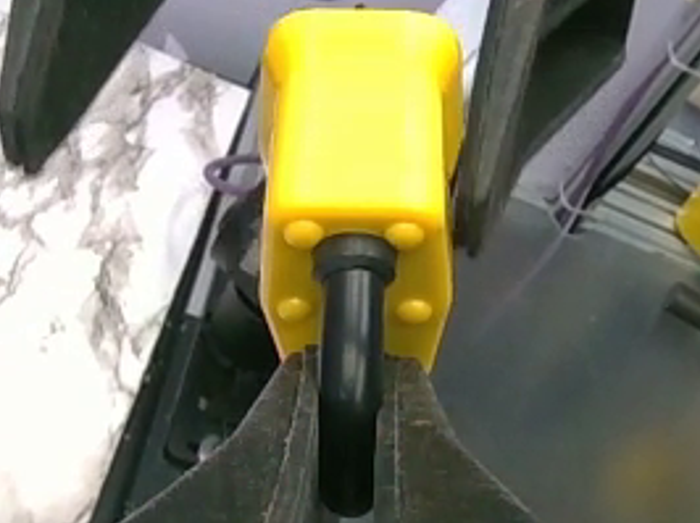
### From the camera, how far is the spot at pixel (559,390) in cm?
77.8

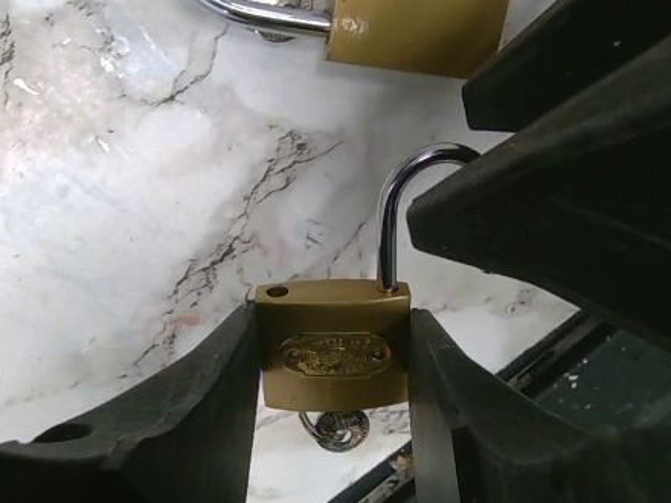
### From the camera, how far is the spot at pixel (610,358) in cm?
23.2

